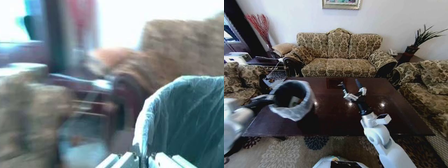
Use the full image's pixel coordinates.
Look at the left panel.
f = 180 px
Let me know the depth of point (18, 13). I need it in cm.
226.8

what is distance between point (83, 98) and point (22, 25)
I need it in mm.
1177

